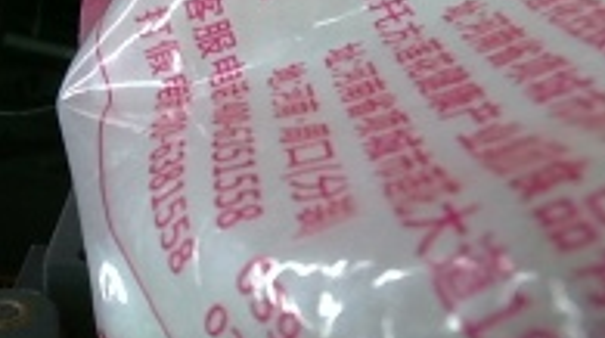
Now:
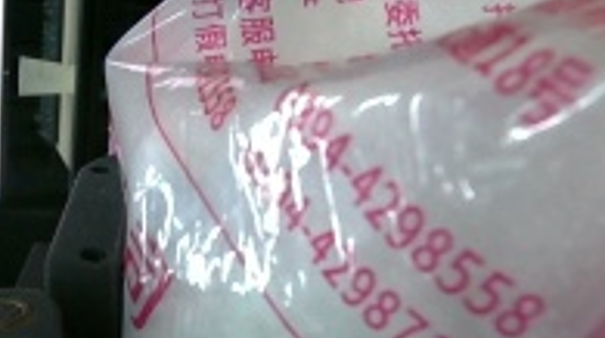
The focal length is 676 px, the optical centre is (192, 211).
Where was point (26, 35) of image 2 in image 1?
out of view
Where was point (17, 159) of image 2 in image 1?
out of view
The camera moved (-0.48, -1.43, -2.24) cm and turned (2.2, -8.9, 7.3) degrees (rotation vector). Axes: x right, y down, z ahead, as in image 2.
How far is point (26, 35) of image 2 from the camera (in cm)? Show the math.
In image 1: out of view, so can't triangulate
Depth ≈ 212.4 cm
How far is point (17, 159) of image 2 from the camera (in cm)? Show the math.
In image 1: out of view, so can't triangulate
Depth ≈ 216.4 cm
